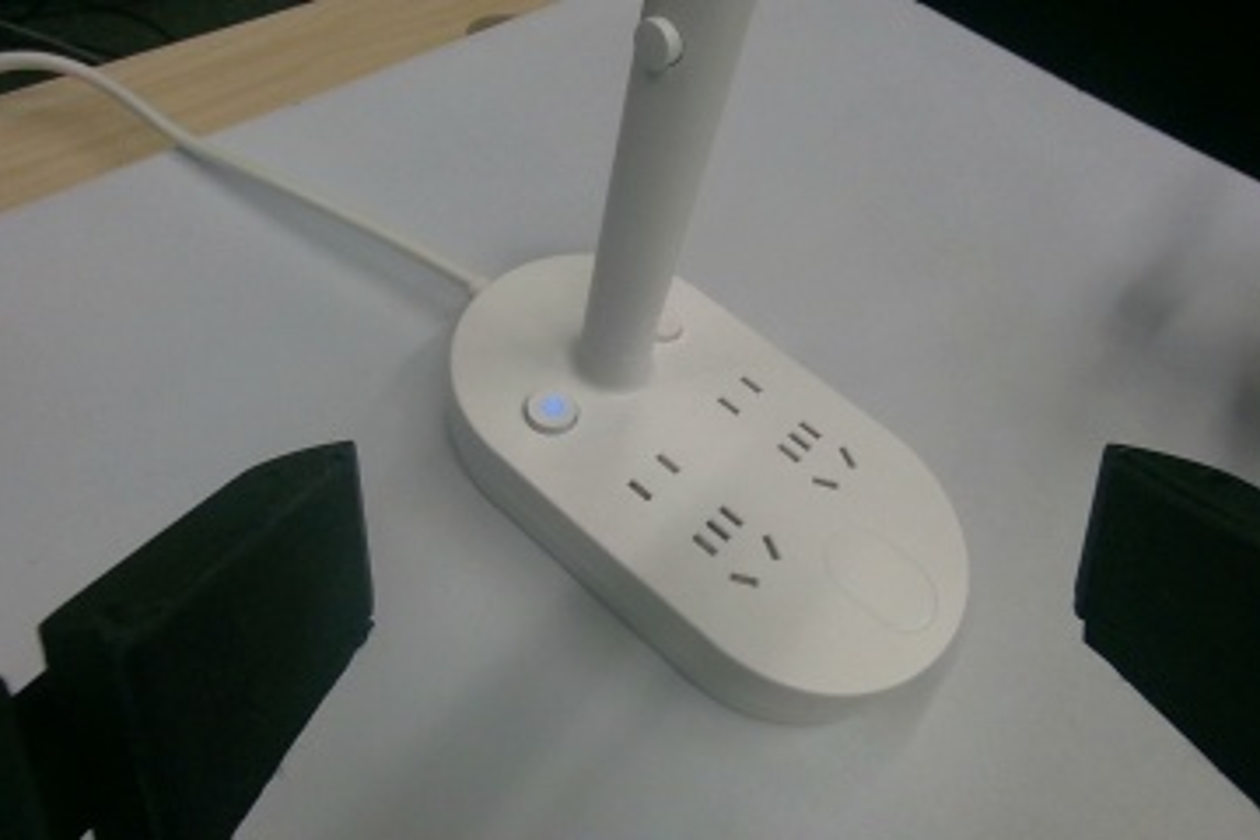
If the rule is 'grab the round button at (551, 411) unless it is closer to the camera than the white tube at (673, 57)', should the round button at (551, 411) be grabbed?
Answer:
yes
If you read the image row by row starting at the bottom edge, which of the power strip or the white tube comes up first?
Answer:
the power strip
